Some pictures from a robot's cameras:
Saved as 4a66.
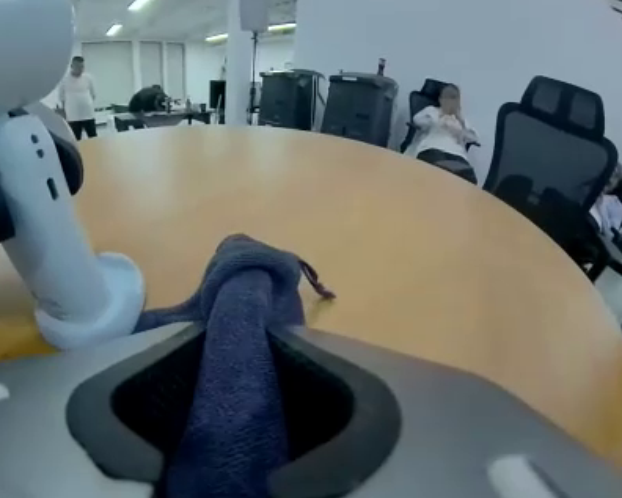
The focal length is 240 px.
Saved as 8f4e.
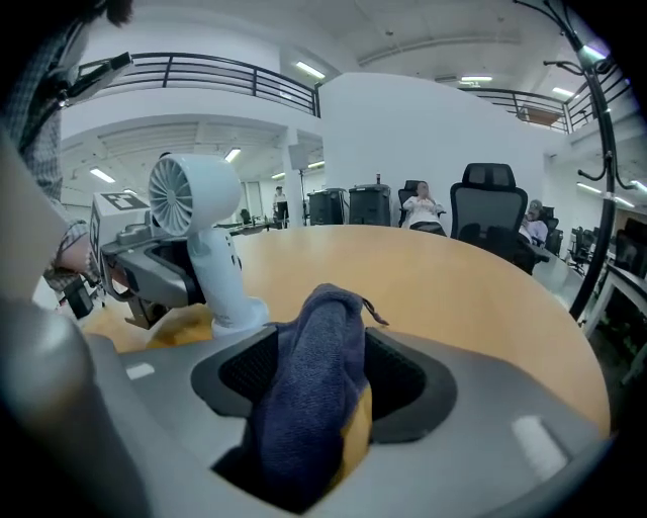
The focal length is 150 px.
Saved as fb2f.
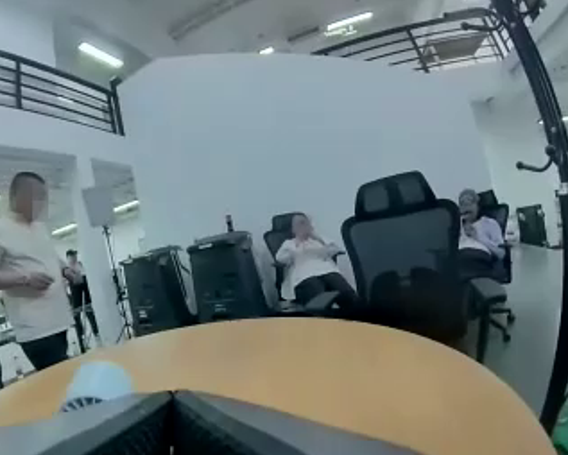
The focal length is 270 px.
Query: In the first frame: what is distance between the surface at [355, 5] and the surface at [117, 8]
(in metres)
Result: 3.56
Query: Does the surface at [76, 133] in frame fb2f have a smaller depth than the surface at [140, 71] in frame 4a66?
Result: yes
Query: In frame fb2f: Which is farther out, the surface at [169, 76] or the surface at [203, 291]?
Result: surface at [169, 76]
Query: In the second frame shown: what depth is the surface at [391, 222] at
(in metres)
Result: 2.10
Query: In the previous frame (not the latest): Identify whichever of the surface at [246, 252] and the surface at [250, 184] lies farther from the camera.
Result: surface at [250, 184]
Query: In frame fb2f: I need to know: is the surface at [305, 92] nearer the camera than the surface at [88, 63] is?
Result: yes
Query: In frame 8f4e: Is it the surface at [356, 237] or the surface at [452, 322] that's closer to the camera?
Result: surface at [452, 322]
